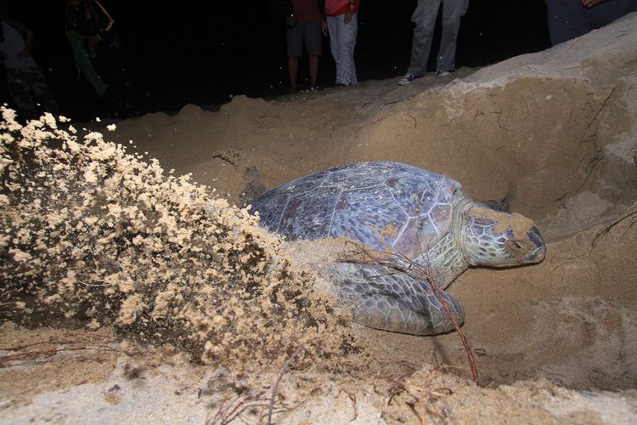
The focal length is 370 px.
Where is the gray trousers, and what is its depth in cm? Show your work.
Position in the image: (343, 47)
Edges: (341, 14), (346, 85)
Apparent size = √((346 − 341)² + (85 − 14)²) = 71 px
Physical size ≈ 76.3 cm
Depth = focal length × physical size ÷ apparent size = 370 × 76.3 ÷ 71 = 397.6 cm
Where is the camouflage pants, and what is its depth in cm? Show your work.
Position in the image: (30, 92)
Edges: (13, 68), (53, 113)
Apparent size = √((53 − 13)² + (113 − 68)²) = 60 px
Physical size ≈ 59.2 cm
Depth = focal length × physical size ÷ apparent size = 370 × 59.2 ÷ 60 = 365.1 cm
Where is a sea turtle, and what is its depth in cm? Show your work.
Position in the image: (399, 233)
Edges: (251, 202), (539, 261)
Apparent size = √((539 − 251)² + (261 − 202)²) = 294 px
Physical size ≈ 136.6 cm
Depth = focal length × physical size ÷ apparent size = 370 × 136.6 ÷ 294 = 171.9 cm
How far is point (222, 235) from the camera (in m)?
1.365
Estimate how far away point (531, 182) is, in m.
2.207
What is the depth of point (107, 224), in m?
1.250
